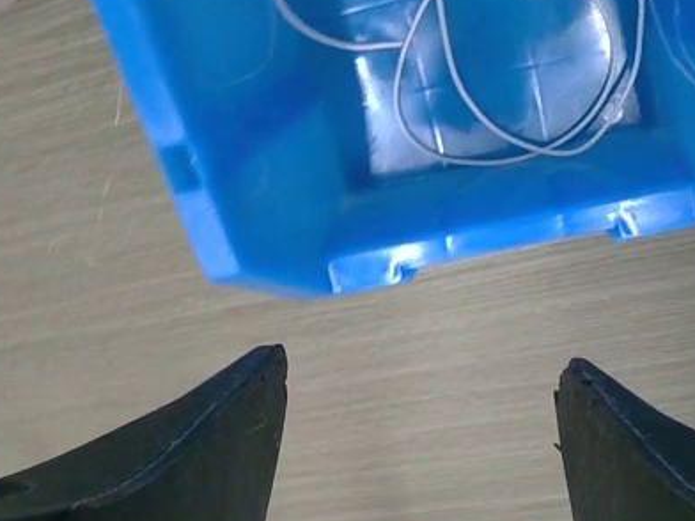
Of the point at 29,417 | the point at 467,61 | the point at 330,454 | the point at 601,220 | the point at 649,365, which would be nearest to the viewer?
the point at 601,220

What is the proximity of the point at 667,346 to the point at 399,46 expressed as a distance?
17.3cm

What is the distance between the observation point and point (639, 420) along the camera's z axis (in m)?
0.098

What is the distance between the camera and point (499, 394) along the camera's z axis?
32.0cm

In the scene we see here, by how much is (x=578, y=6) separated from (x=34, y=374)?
307 mm

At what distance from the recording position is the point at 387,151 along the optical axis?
279 mm

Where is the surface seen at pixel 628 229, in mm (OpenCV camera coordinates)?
(91, -10, 217)

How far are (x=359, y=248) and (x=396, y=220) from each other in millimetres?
22

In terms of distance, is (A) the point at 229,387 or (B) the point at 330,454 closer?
(A) the point at 229,387

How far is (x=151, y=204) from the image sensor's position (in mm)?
314

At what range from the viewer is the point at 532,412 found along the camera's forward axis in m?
0.320

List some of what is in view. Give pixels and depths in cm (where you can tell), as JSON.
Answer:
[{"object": "cable", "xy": [486, 158]}, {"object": "blue bin", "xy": [270, 126], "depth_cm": 22.5}]

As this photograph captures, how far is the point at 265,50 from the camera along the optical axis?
232mm

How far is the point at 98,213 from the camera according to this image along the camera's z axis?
1.054 feet

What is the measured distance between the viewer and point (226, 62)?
0.669 ft

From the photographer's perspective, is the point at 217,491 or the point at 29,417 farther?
the point at 29,417

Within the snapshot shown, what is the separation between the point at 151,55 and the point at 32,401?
26.3 cm

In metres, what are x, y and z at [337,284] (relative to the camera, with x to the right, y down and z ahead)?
(-0.003, 0.008, 0.243)
